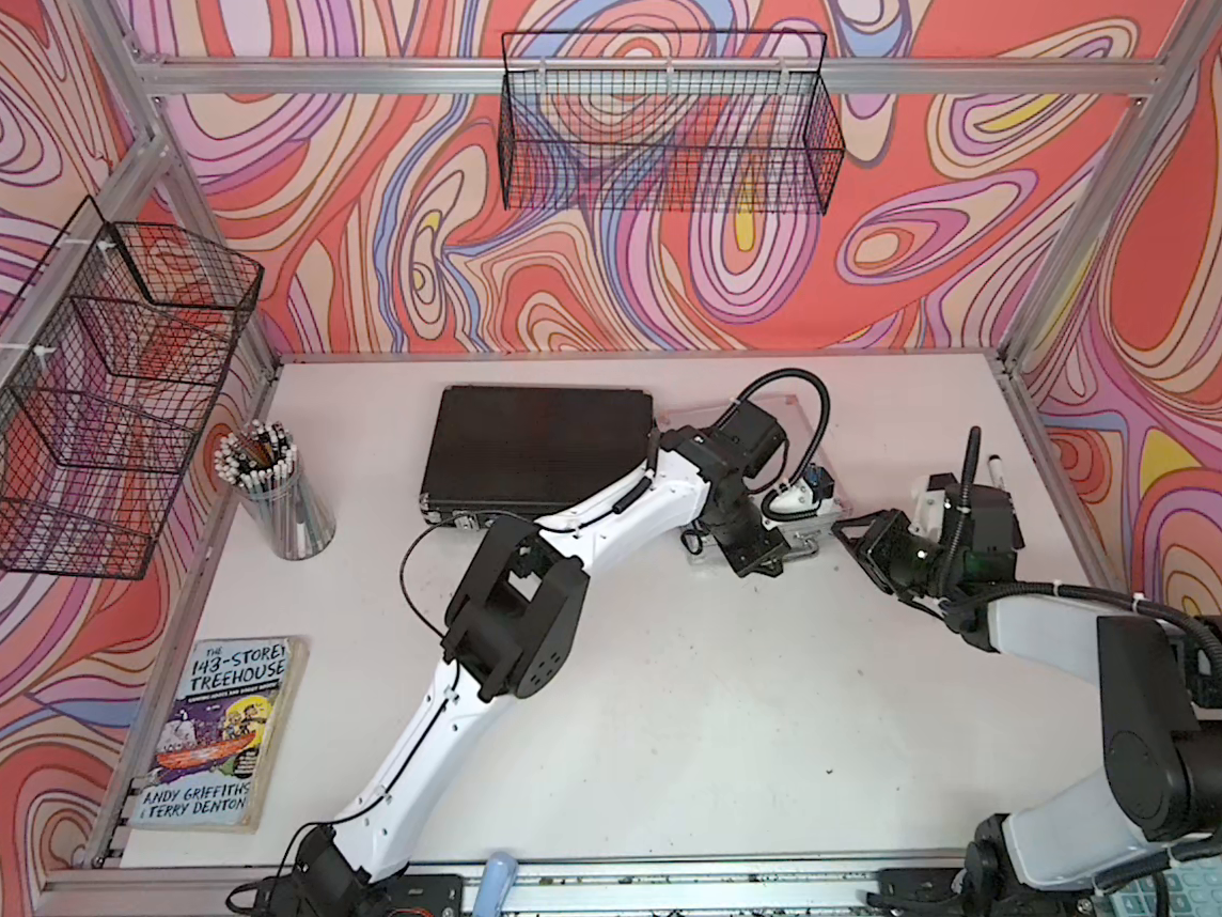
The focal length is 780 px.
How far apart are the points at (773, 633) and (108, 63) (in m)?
0.99
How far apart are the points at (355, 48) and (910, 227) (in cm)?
76.0
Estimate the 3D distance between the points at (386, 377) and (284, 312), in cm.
17.8
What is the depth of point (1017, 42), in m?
0.91
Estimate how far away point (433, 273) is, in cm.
114.2
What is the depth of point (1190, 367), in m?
0.89
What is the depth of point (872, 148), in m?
1.01
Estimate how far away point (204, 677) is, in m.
0.87
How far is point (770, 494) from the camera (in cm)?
86.1
